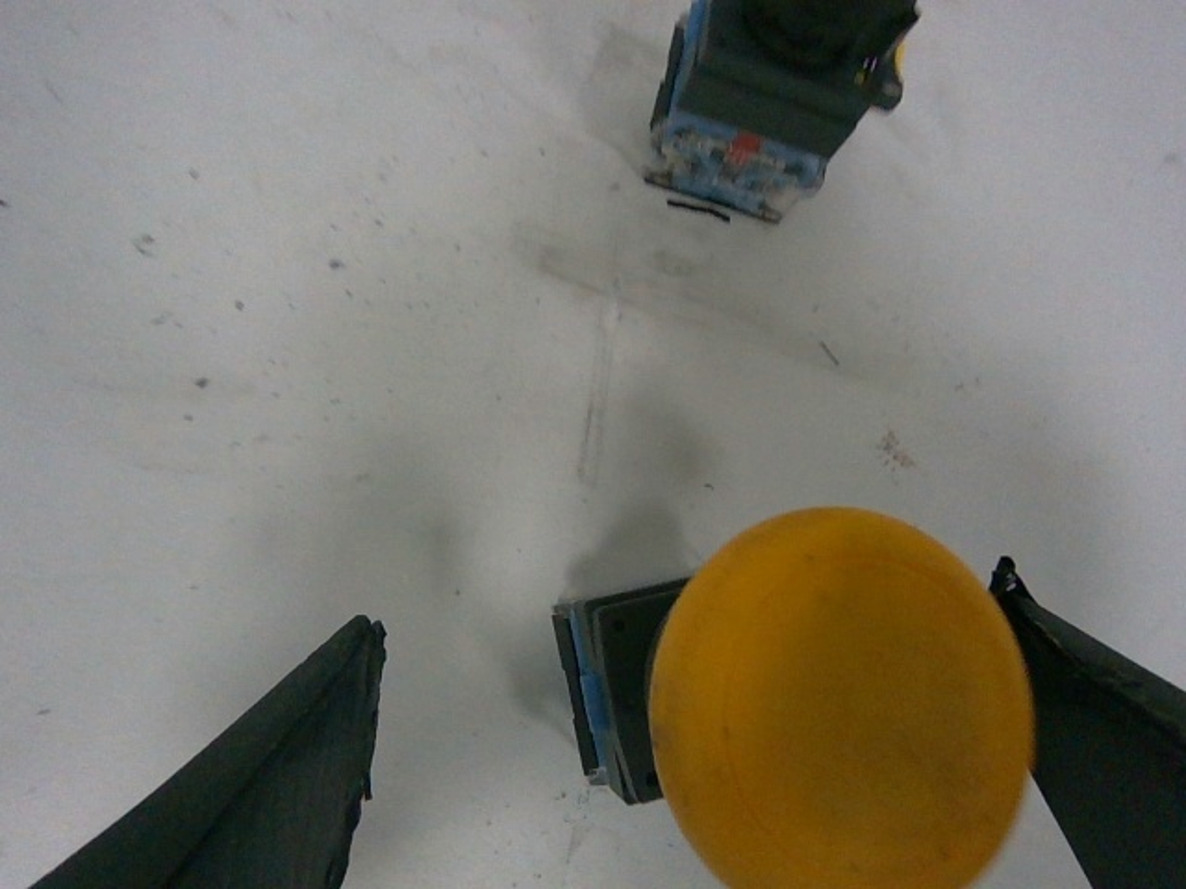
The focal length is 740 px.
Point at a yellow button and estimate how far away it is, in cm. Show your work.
Location: (842, 708)
Endpoints: (651, 698), (1029, 698)
Apparent size = 1029 − 651 = 378 px
Real size ≈ 3.8 cm
Depth = focal length × real size / apparent size = 740 × 3.8 / 378 = 7.4 cm
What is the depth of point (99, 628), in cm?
12.7
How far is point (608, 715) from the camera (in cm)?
11.0
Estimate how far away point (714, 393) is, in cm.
15.6
